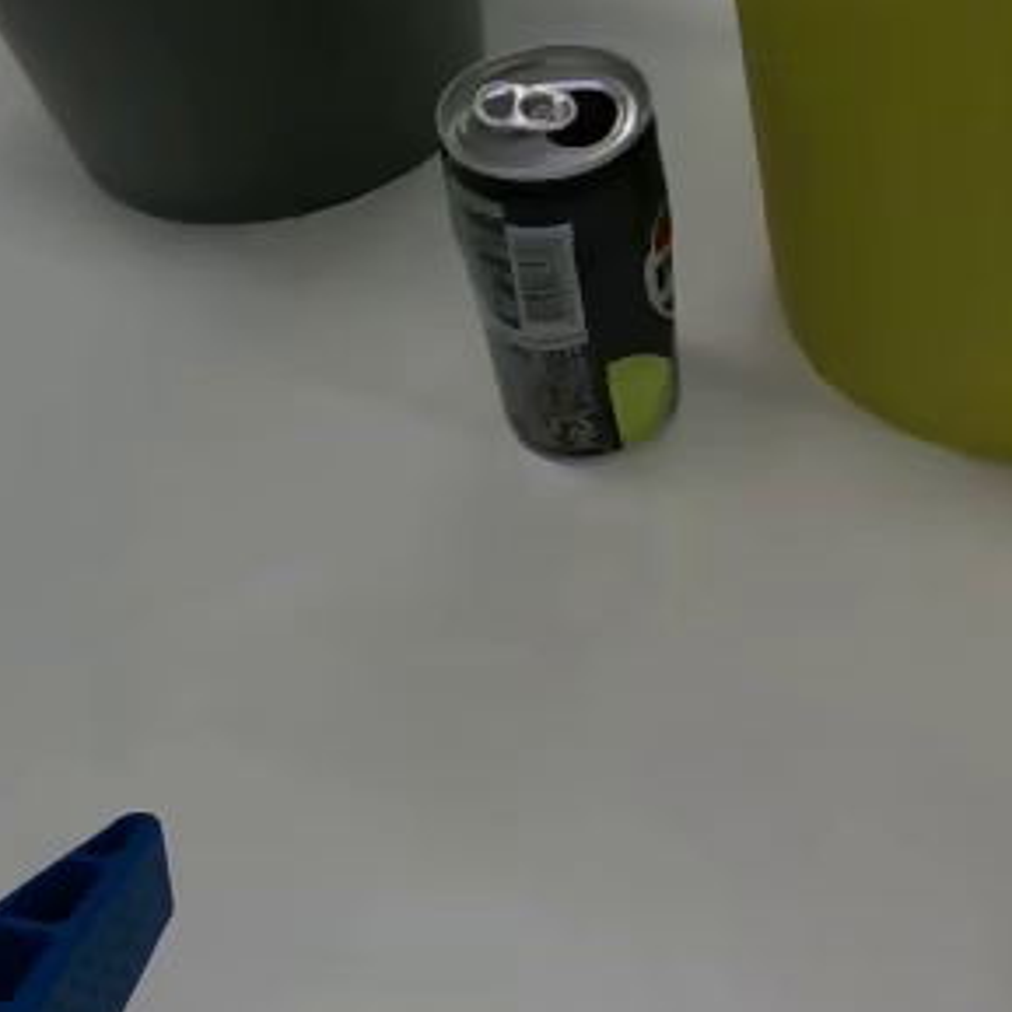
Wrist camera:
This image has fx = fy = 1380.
| the can seen at <555, 187> longest visible dimension (cm) | 10.9 |
| the can seen at <555, 187> measured width (cm) | 5.1 |
| the can seen at <555, 187> camera range (cm) | 31.5 |
